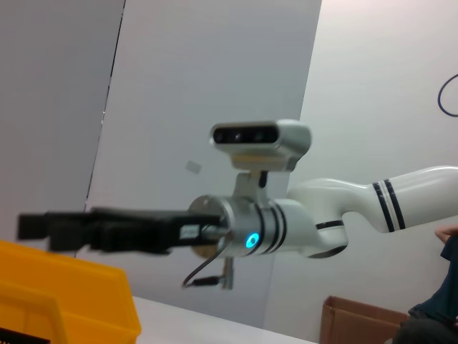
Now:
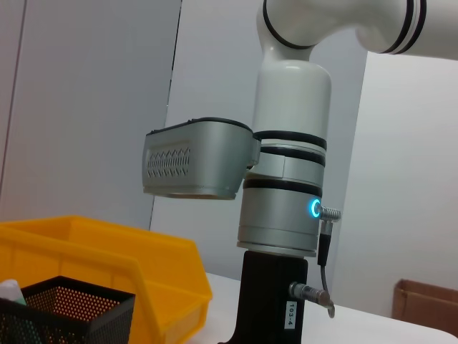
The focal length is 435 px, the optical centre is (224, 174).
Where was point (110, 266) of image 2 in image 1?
[24, 303]
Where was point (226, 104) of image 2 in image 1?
[166, 121]
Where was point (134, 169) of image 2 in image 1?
[62, 185]
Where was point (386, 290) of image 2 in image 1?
[316, 307]
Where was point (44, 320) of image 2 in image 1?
out of view
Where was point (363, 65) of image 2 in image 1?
[303, 91]
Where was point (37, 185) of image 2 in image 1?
out of view
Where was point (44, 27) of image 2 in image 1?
out of view
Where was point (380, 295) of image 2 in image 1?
[309, 312]
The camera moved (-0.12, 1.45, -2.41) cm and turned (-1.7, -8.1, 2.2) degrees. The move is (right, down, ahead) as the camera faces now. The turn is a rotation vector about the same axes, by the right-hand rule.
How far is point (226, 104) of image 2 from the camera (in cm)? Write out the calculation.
Match in image 1: (166, 121)
Lens distortion: small
Corrected for the turn = (166, 121) rotated by (1.7, 8.1, -2.2) degrees = (225, 109)
Disparity in y = 109 - 104 = 5 px, too small to triangulate
Depth ≈ 93.0 cm
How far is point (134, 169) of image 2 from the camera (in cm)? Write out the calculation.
Match in image 1: (62, 185)
Lens distortion: small
Corrected for the turn = (62, 185) rotated by (1.7, 8.1, -2.2) degrees = (129, 177)
Disparity in y = 177 - 169 = 8 px, too small to triangulate
Depth ≈ 85.2 cm
